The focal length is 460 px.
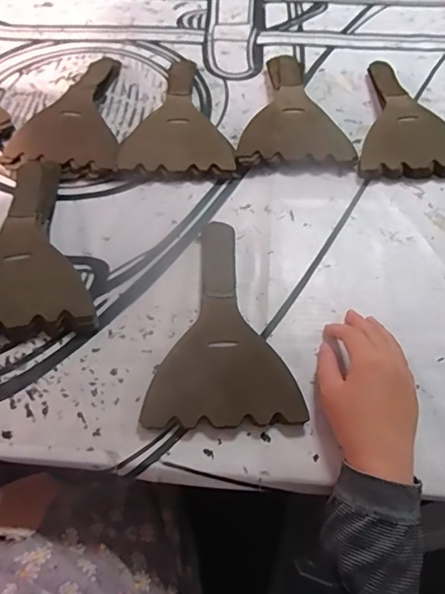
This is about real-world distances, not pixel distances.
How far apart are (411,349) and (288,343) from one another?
0.128 m

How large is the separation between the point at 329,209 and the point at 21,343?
0.390 metres

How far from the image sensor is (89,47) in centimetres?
80.0

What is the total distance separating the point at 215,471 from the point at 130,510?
0.178m

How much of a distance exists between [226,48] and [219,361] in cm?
61.7

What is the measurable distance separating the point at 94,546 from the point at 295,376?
255 millimetres

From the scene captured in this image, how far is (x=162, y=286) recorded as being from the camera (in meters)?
0.519

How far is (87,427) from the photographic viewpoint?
0.430 meters

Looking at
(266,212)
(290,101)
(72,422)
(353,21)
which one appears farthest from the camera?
(353,21)

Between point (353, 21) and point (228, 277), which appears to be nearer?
point (228, 277)

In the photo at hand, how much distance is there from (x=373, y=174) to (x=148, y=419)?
1.386ft

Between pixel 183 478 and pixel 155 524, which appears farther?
pixel 155 524

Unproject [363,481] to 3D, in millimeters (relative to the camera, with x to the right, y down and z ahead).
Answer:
(111, 146, 365)

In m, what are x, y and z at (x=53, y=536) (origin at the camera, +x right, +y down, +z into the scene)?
(-0.165, 0.234, 0.452)

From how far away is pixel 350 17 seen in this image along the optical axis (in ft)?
2.851

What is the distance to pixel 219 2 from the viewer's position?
89.6 cm

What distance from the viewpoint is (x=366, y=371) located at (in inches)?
15.65

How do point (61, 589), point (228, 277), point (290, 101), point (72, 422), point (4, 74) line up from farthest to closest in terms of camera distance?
point (4, 74)
point (290, 101)
point (228, 277)
point (72, 422)
point (61, 589)

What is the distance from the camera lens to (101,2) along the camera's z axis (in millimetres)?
904

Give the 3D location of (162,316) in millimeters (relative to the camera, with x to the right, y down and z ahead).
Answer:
(-65, 21, 496)

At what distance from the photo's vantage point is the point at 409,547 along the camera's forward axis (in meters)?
0.352

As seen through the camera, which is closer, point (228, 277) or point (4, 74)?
point (228, 277)

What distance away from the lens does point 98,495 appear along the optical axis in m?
0.535
